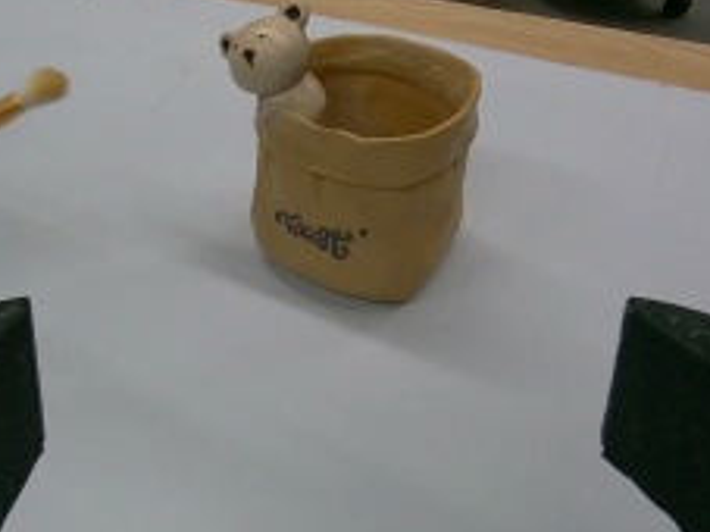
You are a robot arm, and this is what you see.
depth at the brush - 19cm
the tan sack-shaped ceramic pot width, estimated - 7cm
